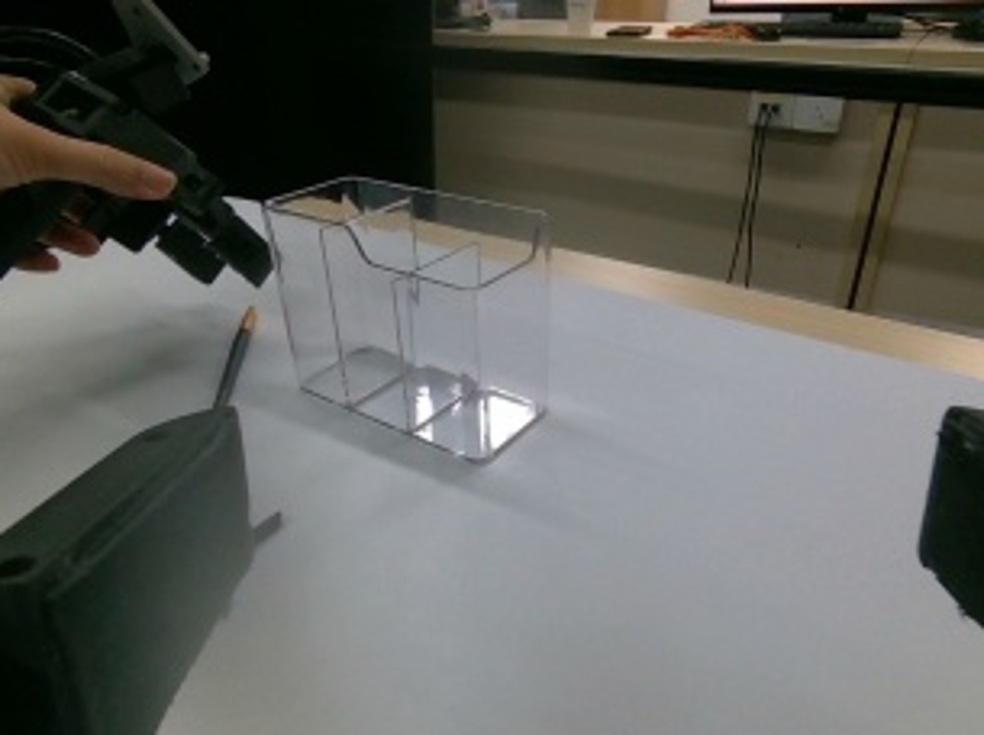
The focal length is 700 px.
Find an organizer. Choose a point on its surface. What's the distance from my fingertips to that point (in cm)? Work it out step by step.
Where the fingertips would meet: pixel (574, 426), depth ≈ 11.2 cm
Organizer: pixel (408, 314), depth ≈ 29.5 cm
Forward = object depth − fingertip depth = 29.5 − 11.2 = 18.3 cm
Right of the fingertips ≈ -5.5 cm
Down from the fingertips ≈ -3.6 cm
Total distance = √(forward² + right² + down²) = √(18.3² + (-5.5)² + (-3.6)²) = 19.4 cm
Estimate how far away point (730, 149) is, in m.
1.461
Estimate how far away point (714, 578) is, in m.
0.255
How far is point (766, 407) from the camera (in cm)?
35.2
